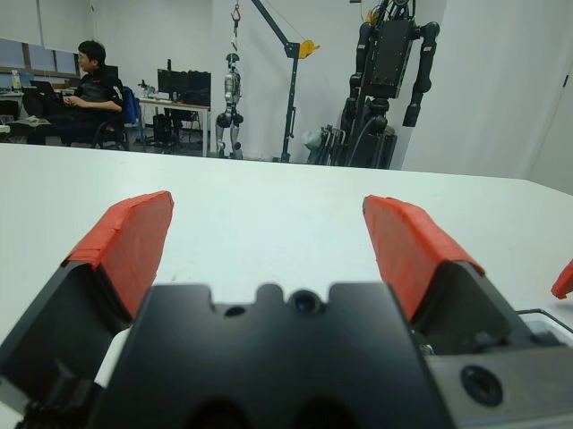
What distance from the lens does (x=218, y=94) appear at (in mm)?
3126

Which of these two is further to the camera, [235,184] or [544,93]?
[544,93]

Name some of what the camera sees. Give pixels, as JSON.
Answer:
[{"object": "seated person", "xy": [95, 89]}]

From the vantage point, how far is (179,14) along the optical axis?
3.388 meters

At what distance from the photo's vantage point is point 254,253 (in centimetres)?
27.3

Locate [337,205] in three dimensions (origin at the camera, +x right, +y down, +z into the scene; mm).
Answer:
(108, -34, 437)

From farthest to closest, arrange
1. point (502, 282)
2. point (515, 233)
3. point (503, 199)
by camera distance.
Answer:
point (503, 199) > point (515, 233) > point (502, 282)

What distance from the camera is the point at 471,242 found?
13.55 inches

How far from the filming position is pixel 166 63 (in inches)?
142.49

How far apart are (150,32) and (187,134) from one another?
133.5cm

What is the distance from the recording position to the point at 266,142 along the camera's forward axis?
3284 mm

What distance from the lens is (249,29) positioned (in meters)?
2.858

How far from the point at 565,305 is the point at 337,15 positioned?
3389 mm

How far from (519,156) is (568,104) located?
0.555 meters

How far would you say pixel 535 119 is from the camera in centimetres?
233.6

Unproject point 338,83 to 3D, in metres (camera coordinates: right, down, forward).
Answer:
(0.759, -1.585, 2.995)

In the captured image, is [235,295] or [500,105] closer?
[235,295]

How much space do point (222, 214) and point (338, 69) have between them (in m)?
3.197
